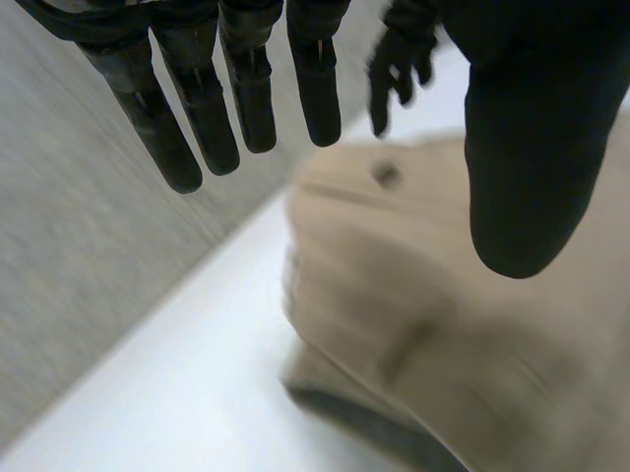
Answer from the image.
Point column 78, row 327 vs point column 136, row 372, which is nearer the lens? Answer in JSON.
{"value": "point column 136, row 372"}
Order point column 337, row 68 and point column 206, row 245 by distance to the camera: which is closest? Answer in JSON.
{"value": "point column 206, row 245"}
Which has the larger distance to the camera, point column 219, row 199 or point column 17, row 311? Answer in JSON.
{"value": "point column 219, row 199"}
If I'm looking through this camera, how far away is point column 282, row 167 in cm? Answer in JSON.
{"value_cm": 76.1}
